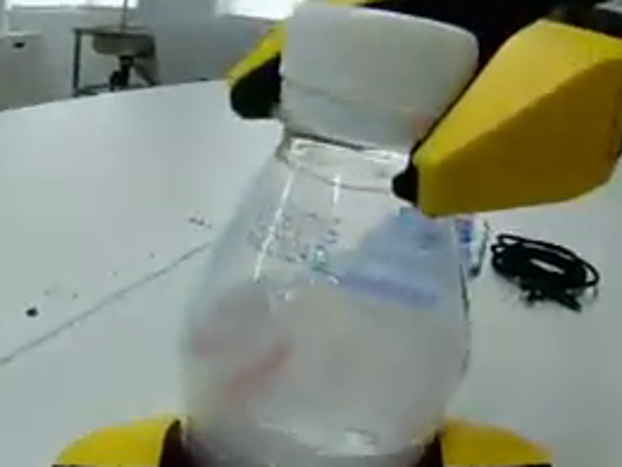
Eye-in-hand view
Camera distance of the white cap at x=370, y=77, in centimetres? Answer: About 7.2 centimetres
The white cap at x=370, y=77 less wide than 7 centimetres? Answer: Yes
